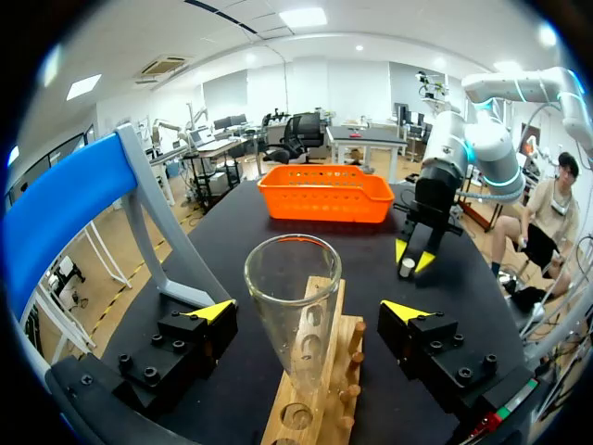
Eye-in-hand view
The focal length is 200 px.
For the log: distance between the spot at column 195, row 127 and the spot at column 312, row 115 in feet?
Close to 6.2 feet.
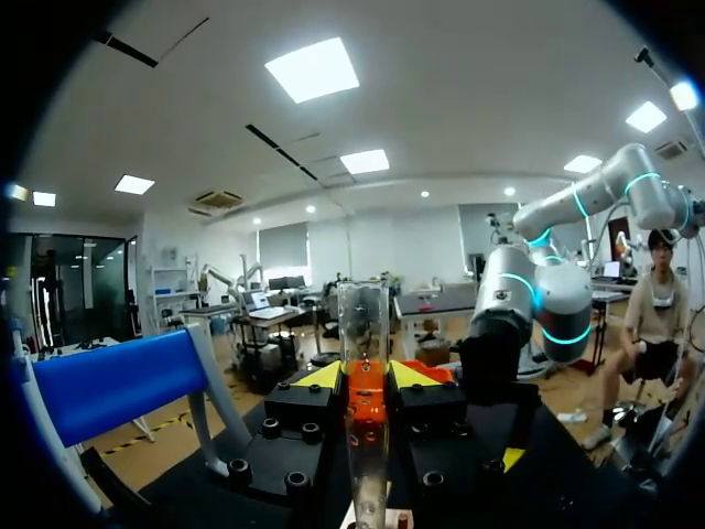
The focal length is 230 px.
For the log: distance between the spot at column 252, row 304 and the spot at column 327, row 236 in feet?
Close to 11.9 feet.
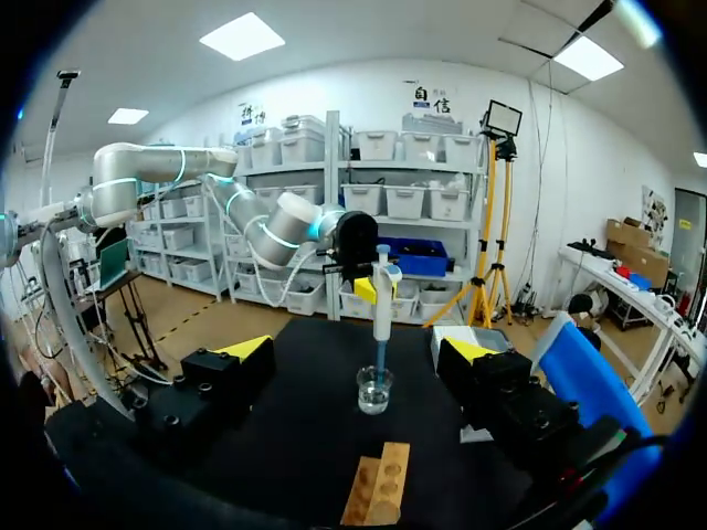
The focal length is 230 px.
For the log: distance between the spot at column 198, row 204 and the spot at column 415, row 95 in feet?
Close to 8.2 feet.
